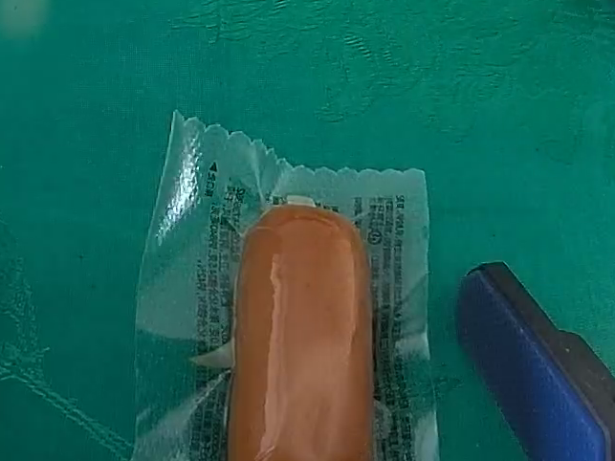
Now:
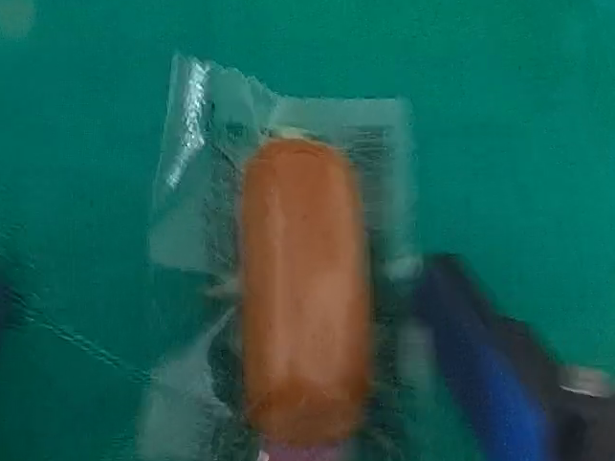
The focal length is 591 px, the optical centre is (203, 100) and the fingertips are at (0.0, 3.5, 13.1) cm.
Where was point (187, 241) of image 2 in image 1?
[178, 306]
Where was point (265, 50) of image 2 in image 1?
[275, 116]
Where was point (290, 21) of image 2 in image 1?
[303, 88]
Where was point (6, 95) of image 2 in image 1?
[6, 142]
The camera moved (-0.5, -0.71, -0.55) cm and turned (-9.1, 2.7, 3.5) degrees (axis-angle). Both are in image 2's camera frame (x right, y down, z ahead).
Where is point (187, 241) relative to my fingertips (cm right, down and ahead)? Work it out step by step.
In image 1: (178, 306)
Lens distortion: too large to triangulate
Estimated depth ≈ 12.3 cm
Right of the camera = (x − centre x) × depth ÷ focal length = (187 − 203) × 12.3 ÷ 591 = -0.3 cm
Down from the camera = (y − centre y) × depth ÷ focal length = (241 − 100) × 12.3 ÷ 591 = 2.9 cm
Offset = (right, down, depth) − fingertips = (-0.3, 2.9, 12.3) − (0.0, 3.5, 13.1) = (-0.3, -0.6, -0.8) cm
Between the fingers? yes
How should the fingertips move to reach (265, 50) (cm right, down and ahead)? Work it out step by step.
In image 1: (275, 116)
Lens distortion: small
Without the rotation = (275, 116) rotated by (9.1, -2.7, -3.5) degrees = (245, 18)
Parallax in y = 18 − 50 = -32 px
Pixels from centre = 18 − 100 = -82 px
Depth = (focal length × move down − pixels from centre × move ahead) ÷ parallax = (591 × (-0.71) − (-82) × (-0.55)) ÷ (-32) = (-419.61 − 45.1) ÷ (-32) = -464.71 ÷ (-32) = 14.5 cm
Right of the camera = (x − centre x) × depth ÷ focal length = (265 − 203) × 14.5 ÷ 591 = 1.5 cm
Down from the camera = (y − centre y) × depth ÷ focal length = (50 − 100) × 14.5 ÷ 591 = -1.2 cm
Offset = (right, down, depth) − fingertips = (1.5, -1.2, 14.5) − (0.0, 3.5, 13.1) = (1.5, -4.7, 1.4) cm
Between the fingers? no
